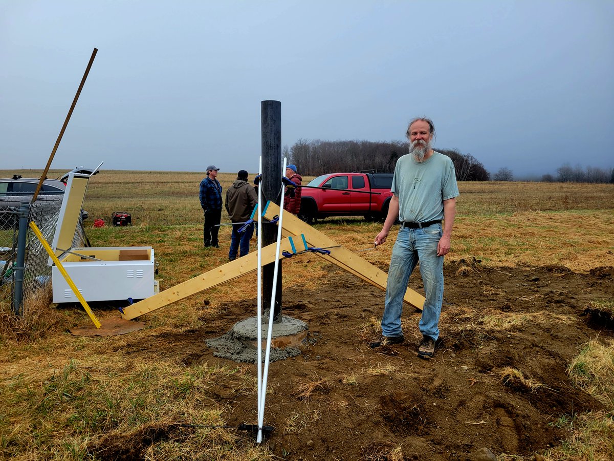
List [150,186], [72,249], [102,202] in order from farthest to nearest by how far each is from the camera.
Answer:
[150,186]
[102,202]
[72,249]

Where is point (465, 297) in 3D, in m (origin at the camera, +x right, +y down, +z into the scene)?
(2.17, 0.91, 6.00)

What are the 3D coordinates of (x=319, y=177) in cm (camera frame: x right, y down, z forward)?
(45, -196, 1623)

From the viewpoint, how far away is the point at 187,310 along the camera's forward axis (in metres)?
5.69

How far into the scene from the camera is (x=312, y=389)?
3205 mm

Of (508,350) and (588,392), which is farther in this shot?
(508,350)

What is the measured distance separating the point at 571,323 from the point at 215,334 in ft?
12.2

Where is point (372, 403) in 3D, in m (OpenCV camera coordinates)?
(0.45, 1.19, 3.02)

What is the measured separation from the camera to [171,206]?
76.3 feet

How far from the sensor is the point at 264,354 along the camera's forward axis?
393 cm

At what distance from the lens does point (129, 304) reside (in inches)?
227

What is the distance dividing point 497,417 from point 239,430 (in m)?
1.69

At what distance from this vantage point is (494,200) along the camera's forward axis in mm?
27031

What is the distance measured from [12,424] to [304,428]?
182 cm

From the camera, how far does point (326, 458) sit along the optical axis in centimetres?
251

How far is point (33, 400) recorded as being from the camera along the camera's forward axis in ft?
9.76

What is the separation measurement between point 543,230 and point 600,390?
10.6 meters

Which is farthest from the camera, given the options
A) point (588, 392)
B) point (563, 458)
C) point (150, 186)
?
point (150, 186)

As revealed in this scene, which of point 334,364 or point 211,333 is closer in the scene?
point 334,364

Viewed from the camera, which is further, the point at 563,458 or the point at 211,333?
the point at 211,333

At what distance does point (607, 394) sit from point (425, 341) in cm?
136

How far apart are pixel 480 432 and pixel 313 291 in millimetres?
4071

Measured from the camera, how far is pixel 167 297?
13.8ft
